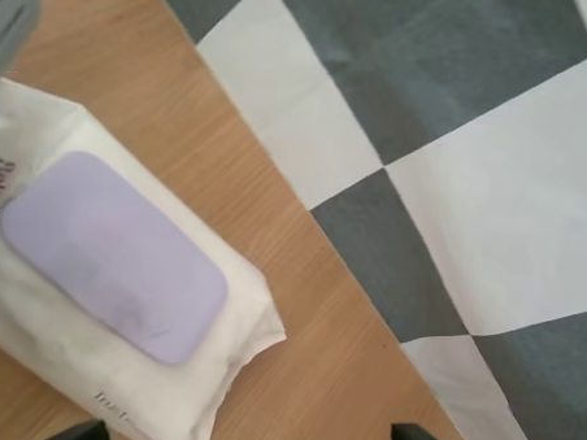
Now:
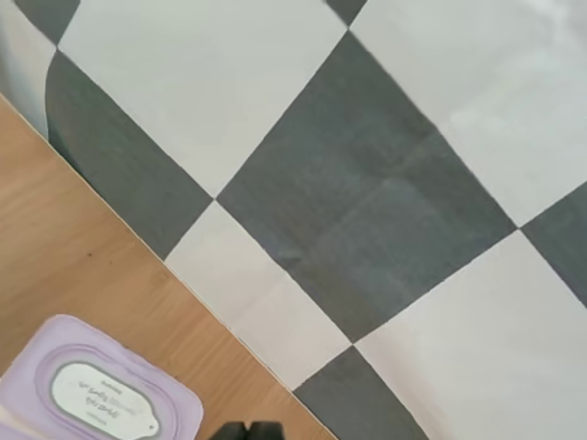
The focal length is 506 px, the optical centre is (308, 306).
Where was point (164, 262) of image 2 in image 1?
[196, 46]
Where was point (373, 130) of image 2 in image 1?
out of view
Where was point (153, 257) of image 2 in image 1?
[185, 38]
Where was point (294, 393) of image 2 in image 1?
[311, 213]
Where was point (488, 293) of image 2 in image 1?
[543, 124]
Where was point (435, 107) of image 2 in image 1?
out of view
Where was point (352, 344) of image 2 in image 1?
[383, 166]
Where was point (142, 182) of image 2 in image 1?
out of view
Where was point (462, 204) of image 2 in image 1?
[546, 18]
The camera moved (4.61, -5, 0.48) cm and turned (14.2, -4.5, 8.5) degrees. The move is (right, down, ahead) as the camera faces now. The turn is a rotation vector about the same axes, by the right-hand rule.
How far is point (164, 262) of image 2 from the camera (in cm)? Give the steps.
In image 1: (196, 46)
Lens distortion: small
Without the rotation = (196, 46) rotated by (-14.2, 4.5, -8.5) degrees = (220, 206)
Shift in x = 220 - 164 = 56 px
Pixels from centre = 220 - 308 = -88 px
Depth = (focal length * move right - pixels from centre * move ahead) / shift = (506 * 4.61 - (-88) * 0.48) / 56 = (2332.66 - (-42.24)) / 56 = 2374.9 / 56 = 42.4 cm
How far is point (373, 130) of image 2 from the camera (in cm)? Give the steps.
In image 1: out of view, so can't triangulate
Depth by eye: about 31.6 cm
